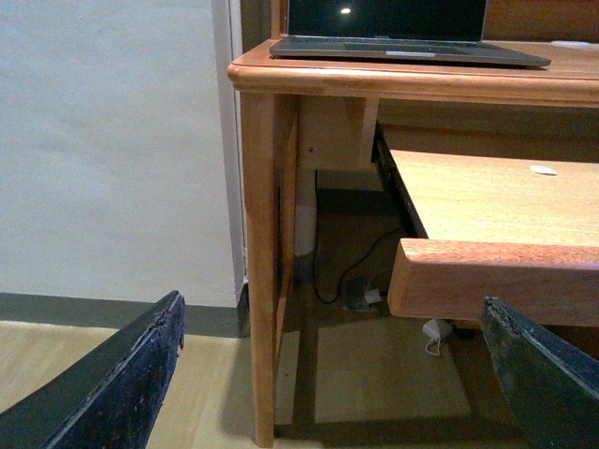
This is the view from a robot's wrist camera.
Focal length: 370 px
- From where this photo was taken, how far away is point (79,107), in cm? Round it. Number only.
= 69
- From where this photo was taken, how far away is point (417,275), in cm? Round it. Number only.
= 20
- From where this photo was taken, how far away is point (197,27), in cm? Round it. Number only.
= 62
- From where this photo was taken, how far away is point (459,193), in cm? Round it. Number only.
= 31
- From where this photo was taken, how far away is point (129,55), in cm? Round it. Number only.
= 65
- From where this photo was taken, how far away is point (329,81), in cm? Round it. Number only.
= 36
